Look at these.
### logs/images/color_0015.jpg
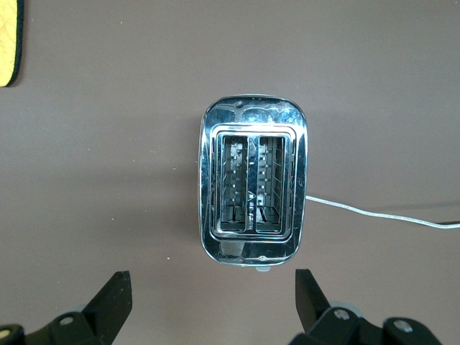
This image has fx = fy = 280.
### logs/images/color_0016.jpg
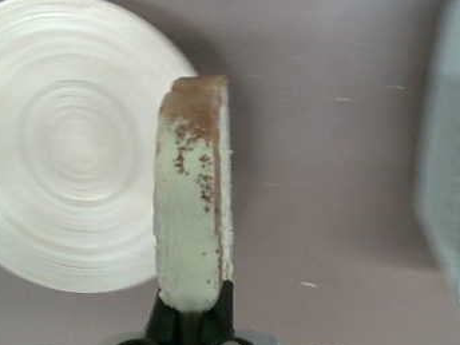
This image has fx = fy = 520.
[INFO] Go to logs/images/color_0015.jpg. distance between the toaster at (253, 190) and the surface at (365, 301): 0.42 m
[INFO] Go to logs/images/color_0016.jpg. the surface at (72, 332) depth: 0.62 m
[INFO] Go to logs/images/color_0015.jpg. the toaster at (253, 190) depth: 0.40 m
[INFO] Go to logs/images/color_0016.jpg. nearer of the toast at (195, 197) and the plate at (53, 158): The toast
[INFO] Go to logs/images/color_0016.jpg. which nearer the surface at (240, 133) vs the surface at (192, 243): The surface at (192, 243)
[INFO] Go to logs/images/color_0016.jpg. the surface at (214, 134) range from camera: 0.13 m
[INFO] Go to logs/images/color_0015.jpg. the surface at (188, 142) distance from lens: 0.57 m
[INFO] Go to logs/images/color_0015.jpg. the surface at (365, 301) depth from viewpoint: 0.61 m
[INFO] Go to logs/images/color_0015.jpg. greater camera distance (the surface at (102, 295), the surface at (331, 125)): The surface at (331, 125)
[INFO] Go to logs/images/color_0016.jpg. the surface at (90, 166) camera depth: 0.53 m
